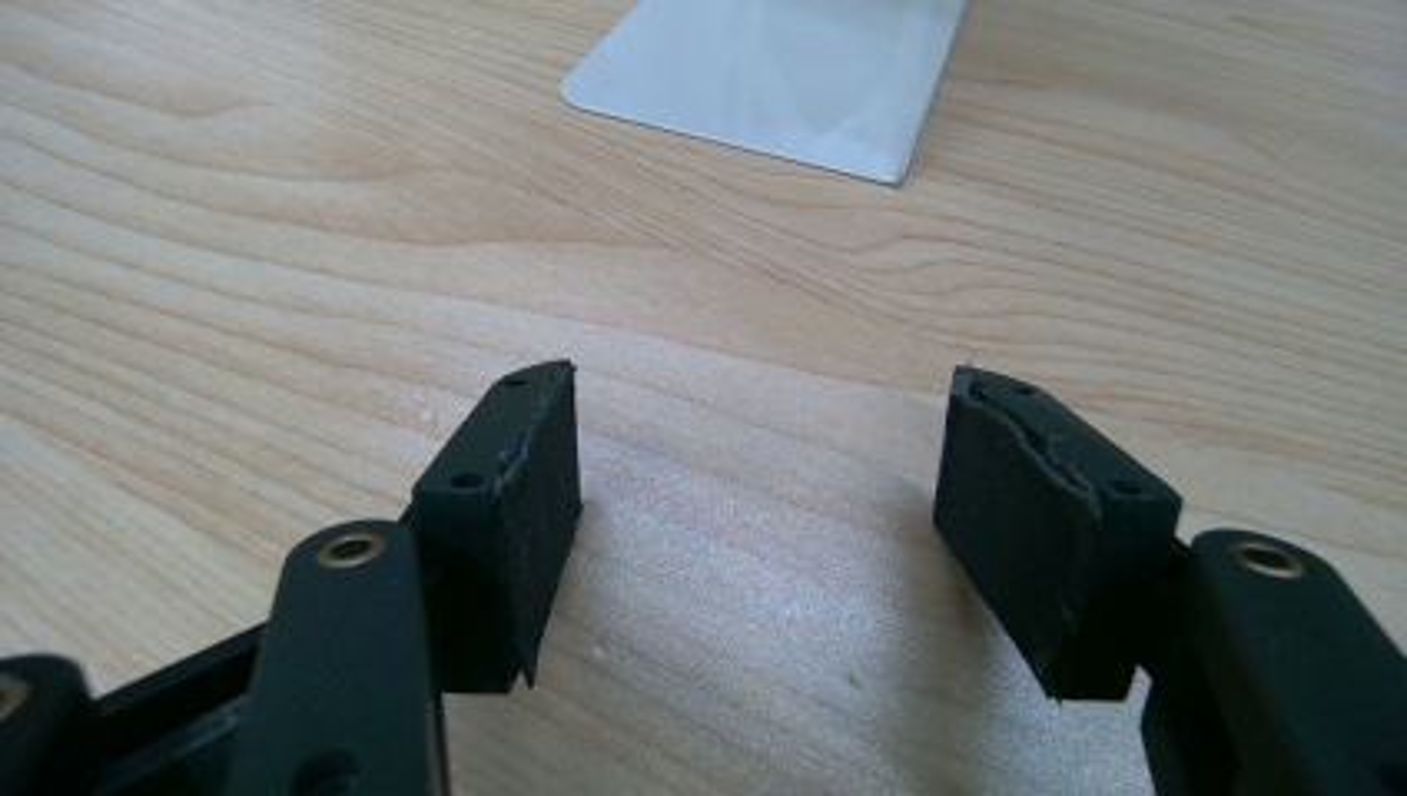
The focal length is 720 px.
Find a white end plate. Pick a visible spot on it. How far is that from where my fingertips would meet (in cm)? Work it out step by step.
Where the fingertips would meet: at (759, 439), depth: about 11.2 cm
White end plate: at (788, 77), depth: about 17.6 cm
Ahead = object depth - fingertip depth = 17.6 - 11.2 = 6.4 cm
Right of the fingertips: about 1.2 cm
Down from the fingertips: about -8.5 cm
Distance = sqrt(ahead^2 + right^2 + down^2) = sqrt(6.4^2 + 1.2^2 + (-8.5)^2) = 10.7 cm
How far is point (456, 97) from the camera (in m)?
0.170
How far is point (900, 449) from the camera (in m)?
0.114
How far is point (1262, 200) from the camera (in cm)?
15.3
